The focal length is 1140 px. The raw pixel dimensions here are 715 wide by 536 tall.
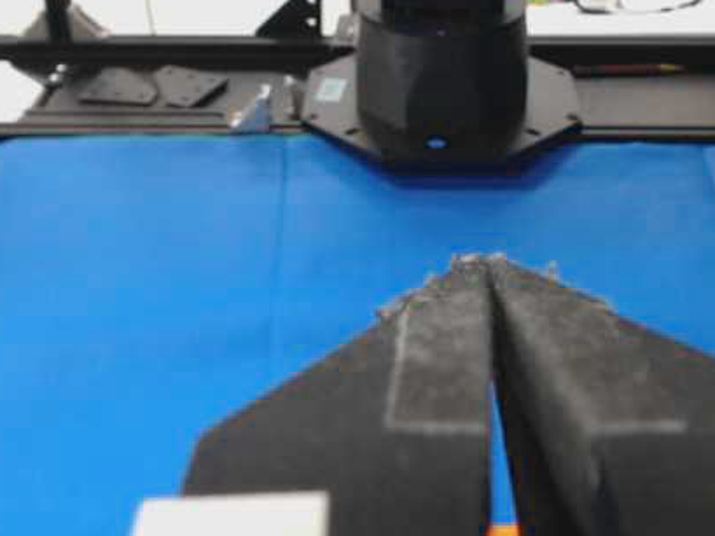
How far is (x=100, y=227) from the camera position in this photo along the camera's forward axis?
708 mm

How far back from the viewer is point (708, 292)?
0.63 metres

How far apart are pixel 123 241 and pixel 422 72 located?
8.35 inches

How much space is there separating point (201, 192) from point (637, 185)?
28.2cm

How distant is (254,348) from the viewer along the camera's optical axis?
60.4 cm

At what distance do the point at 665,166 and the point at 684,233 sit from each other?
0.09 m

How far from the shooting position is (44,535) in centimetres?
49.8

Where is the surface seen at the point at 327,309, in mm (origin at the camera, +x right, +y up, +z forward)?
(-16, -23, 630)

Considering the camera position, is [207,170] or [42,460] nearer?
[42,460]

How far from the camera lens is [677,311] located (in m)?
0.61

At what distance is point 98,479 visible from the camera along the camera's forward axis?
0.53 m

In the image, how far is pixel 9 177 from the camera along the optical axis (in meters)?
0.76

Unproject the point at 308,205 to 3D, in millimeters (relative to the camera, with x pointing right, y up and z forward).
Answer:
(-31, 40, 723)

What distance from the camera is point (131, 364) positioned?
59.5 cm

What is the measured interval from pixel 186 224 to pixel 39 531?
25.3cm

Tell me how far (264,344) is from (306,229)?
0.375 feet

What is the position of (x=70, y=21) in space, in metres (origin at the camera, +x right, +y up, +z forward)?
(-0.228, 0.197, 0.915)

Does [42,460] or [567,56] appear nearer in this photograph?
[42,460]

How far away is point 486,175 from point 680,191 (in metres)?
0.13

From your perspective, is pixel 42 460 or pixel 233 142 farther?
pixel 233 142

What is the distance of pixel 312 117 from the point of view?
774 mm
